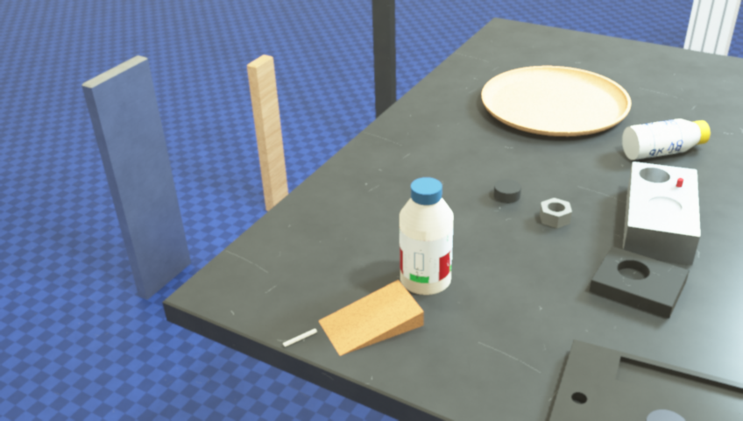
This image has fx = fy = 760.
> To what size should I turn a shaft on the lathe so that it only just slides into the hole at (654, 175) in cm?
4
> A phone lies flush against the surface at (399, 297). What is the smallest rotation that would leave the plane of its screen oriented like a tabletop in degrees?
12
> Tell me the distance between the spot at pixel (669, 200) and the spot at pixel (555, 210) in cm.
12
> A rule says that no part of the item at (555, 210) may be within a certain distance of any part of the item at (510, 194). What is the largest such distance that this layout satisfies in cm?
4
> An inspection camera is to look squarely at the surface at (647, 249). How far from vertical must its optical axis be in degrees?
90
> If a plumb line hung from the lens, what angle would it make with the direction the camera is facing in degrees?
55
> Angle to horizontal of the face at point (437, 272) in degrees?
90
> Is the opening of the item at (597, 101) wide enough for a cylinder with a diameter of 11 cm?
Yes
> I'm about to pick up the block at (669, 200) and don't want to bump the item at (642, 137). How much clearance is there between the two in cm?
6
